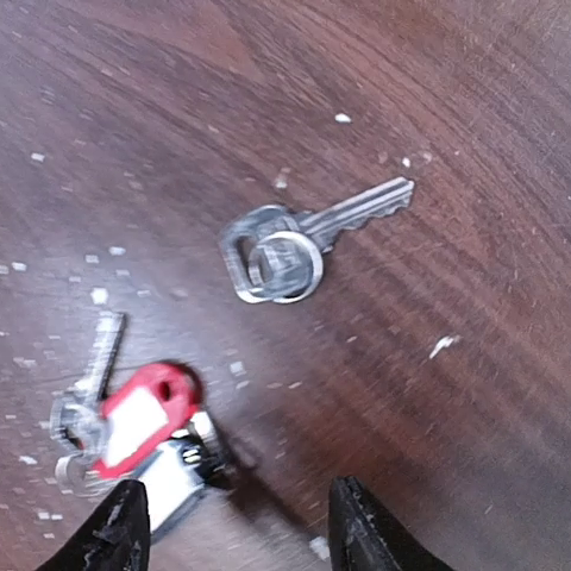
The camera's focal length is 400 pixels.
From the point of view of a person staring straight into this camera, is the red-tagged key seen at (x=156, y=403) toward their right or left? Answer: right
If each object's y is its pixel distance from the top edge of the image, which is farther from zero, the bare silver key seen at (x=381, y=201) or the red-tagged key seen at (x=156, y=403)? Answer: the red-tagged key
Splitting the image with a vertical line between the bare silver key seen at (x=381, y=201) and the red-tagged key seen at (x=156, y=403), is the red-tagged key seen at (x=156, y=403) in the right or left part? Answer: left
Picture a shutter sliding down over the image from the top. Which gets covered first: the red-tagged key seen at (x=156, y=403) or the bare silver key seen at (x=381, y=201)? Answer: the bare silver key
